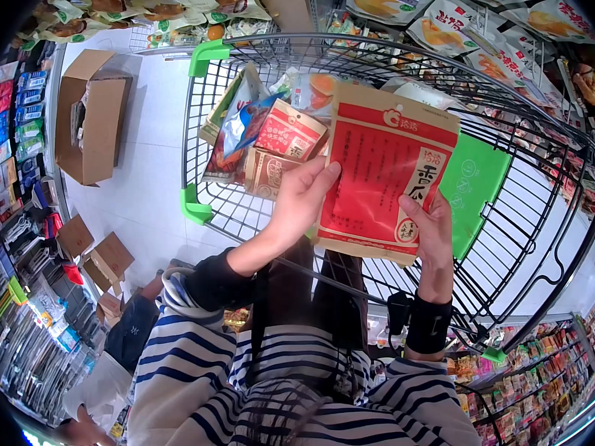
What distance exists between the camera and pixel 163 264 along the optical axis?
1484 mm

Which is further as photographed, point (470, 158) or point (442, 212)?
point (470, 158)

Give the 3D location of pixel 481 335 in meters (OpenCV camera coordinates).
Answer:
(0.385, 0.236, 0.321)

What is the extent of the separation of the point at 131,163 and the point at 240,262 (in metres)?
1.267

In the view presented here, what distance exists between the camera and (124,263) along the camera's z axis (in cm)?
141.9

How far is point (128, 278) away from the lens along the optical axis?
160.5 cm

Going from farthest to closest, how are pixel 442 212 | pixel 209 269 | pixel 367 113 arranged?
pixel 209 269, pixel 442 212, pixel 367 113

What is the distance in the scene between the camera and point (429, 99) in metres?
0.404

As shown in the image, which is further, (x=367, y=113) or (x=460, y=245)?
(x=460, y=245)

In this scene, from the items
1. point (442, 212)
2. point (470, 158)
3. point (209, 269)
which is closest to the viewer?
point (442, 212)

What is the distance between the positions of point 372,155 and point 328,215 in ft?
0.290

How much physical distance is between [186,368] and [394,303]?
11.08 inches

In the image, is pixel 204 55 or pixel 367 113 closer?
pixel 367 113

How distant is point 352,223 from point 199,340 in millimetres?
236

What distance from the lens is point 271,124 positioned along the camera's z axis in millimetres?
494

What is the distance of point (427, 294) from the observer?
268 mm

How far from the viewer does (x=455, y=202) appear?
41.8cm

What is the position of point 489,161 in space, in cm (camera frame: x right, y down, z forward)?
(38.8, -13.0, 33.1)

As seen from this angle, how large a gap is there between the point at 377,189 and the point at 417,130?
3.19 inches

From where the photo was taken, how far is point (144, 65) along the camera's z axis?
0.758m

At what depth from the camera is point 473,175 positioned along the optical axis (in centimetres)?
37.3

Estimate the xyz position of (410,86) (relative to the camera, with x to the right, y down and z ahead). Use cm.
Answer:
(24.0, -29.8, 38.8)

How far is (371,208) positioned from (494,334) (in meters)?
2.237
